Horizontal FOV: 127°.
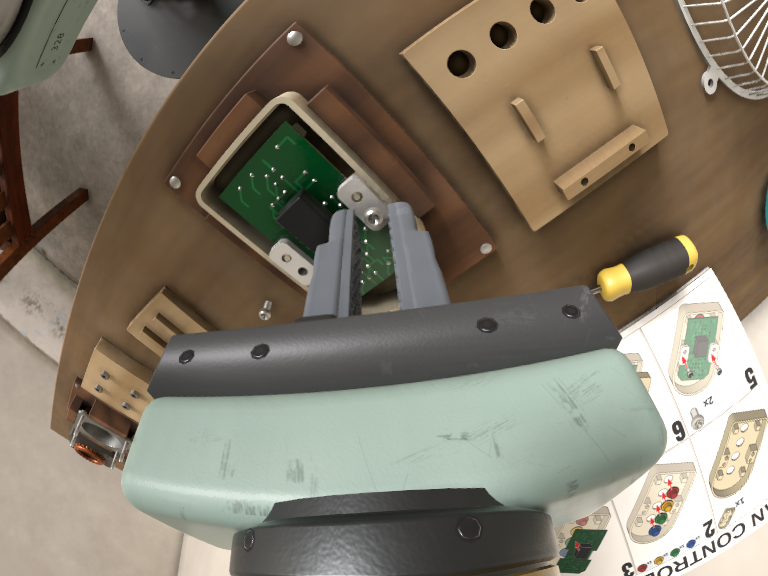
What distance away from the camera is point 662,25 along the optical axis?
0.126 metres

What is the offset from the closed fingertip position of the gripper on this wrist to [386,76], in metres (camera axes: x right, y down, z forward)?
(0.006, -0.083, 0.000)

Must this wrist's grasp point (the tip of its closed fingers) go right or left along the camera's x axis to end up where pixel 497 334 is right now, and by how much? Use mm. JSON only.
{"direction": "right", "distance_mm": 29}

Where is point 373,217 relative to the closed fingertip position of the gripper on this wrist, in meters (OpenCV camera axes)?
(0.000, -0.005, 0.006)

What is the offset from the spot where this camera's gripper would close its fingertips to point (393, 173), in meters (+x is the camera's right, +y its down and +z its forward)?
(0.010, -0.028, 0.008)

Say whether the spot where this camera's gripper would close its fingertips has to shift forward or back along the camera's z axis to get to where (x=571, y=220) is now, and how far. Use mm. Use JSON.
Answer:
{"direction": "forward", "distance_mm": 60}

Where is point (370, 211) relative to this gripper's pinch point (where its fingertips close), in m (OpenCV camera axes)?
(-0.002, -0.007, 0.001)

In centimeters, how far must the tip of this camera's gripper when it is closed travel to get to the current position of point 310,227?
3.1

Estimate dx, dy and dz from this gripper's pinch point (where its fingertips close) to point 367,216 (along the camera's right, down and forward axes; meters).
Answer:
(-0.003, -0.004, 0.002)

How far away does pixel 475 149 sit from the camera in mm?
189

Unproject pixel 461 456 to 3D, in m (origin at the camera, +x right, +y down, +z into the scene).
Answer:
(0.012, 0.027, 0.050)

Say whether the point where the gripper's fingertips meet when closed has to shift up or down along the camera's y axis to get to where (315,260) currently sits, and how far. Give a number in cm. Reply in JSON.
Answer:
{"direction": "down", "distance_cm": 2.0}

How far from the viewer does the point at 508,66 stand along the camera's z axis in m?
0.144

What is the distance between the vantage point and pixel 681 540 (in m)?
0.196

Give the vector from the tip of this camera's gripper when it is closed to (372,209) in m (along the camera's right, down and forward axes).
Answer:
(-0.001, -0.008, 0.002)

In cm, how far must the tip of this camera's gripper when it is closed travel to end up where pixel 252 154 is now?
7.7

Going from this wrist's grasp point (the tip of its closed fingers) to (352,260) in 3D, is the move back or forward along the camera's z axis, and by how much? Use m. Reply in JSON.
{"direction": "back", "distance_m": 0.036}
